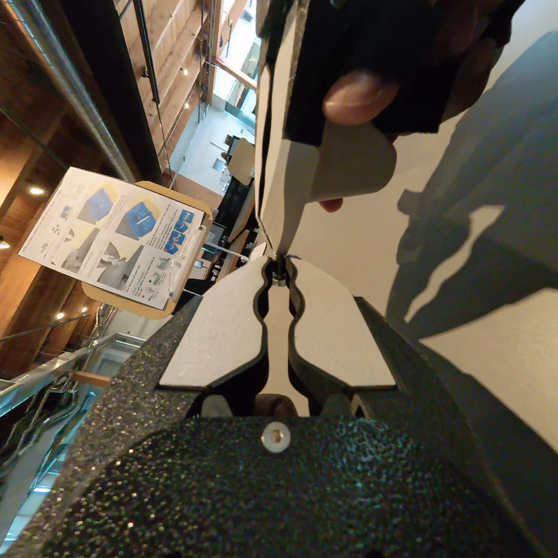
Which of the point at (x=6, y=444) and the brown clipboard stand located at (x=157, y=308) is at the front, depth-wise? The brown clipboard stand located at (x=157, y=308).
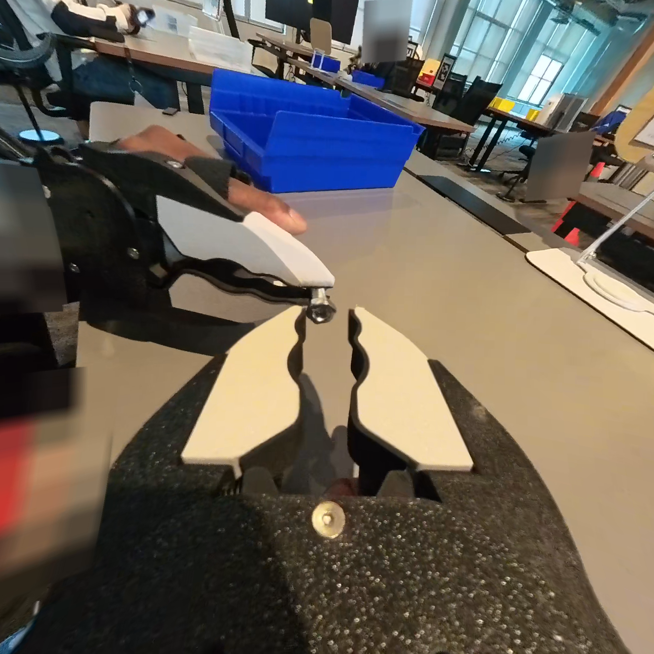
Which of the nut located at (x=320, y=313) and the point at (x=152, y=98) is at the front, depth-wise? The nut located at (x=320, y=313).
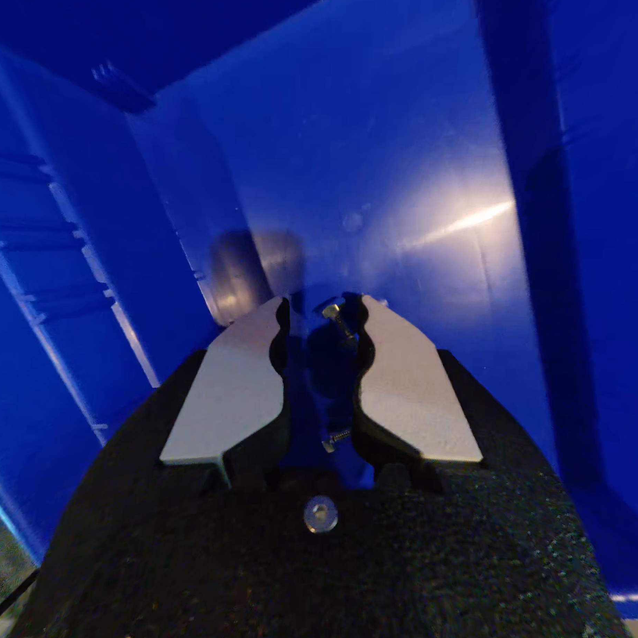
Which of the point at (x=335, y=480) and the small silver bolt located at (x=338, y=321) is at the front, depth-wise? The small silver bolt located at (x=338, y=321).
